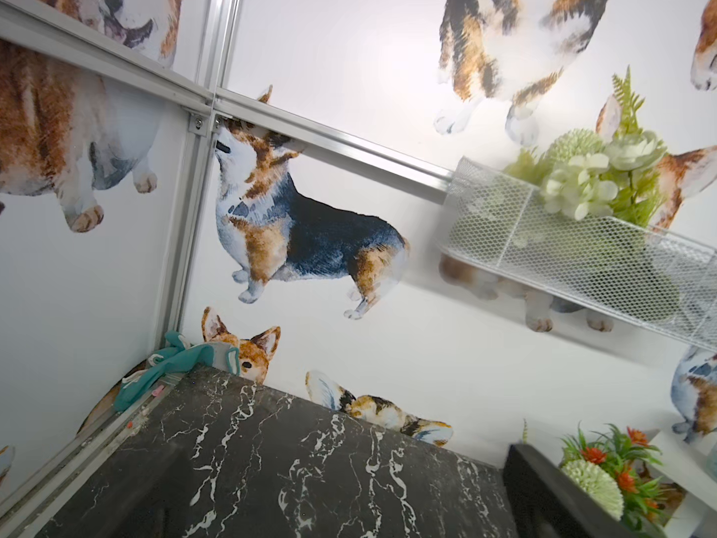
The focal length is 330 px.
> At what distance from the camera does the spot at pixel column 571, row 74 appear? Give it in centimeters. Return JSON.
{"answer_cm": 49.5}
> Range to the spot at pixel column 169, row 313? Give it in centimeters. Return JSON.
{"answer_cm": 57.0}
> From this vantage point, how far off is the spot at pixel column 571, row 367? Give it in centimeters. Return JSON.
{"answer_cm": 59.9}
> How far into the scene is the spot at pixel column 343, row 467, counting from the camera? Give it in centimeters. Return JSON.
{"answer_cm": 49.3}
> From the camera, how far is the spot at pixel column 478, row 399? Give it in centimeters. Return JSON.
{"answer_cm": 61.4}
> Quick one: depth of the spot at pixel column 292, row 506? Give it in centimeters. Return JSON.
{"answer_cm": 41.2}
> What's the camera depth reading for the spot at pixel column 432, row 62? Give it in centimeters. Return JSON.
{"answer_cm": 49.1}
